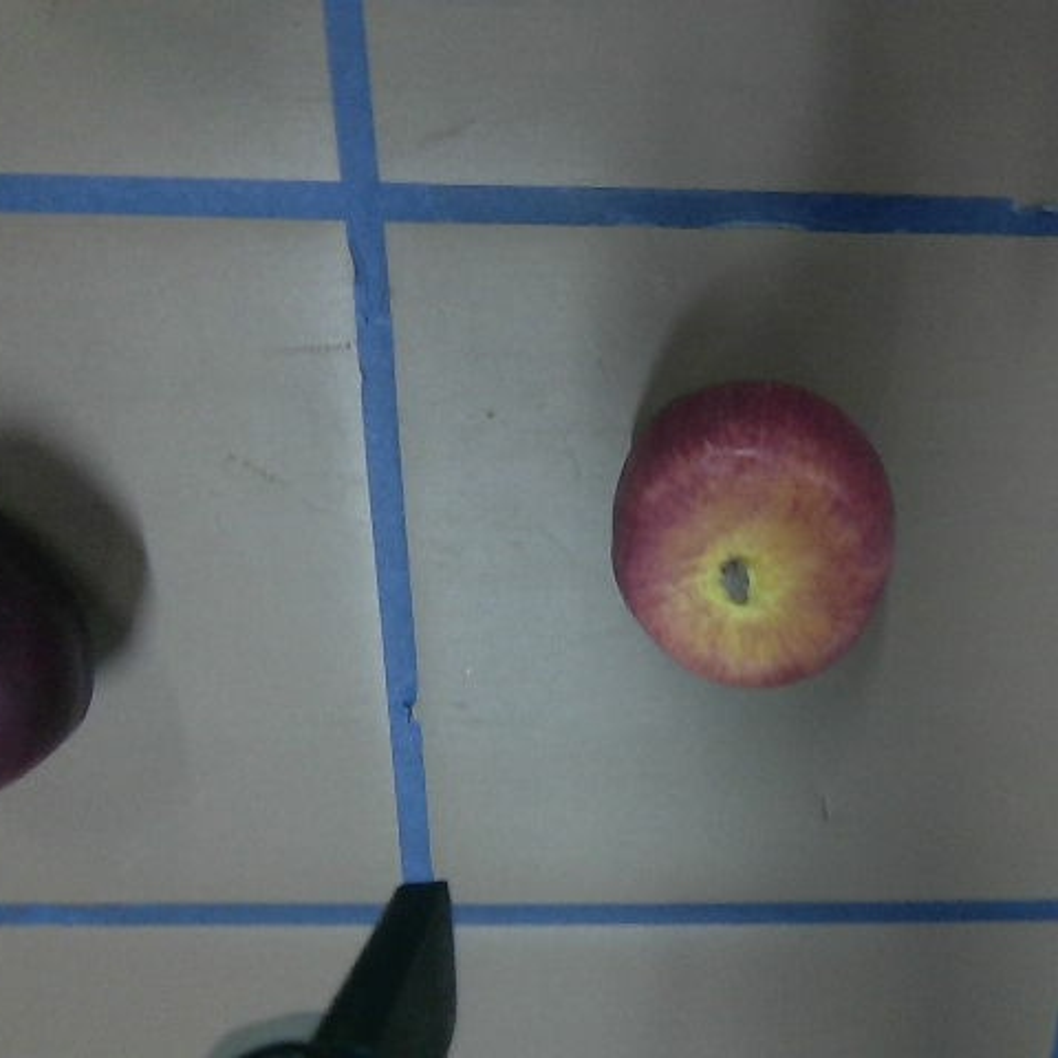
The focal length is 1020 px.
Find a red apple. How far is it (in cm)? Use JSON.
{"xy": [752, 505], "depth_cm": 24.3}
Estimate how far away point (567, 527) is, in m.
0.306
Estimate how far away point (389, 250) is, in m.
0.274
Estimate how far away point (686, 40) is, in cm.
25.7
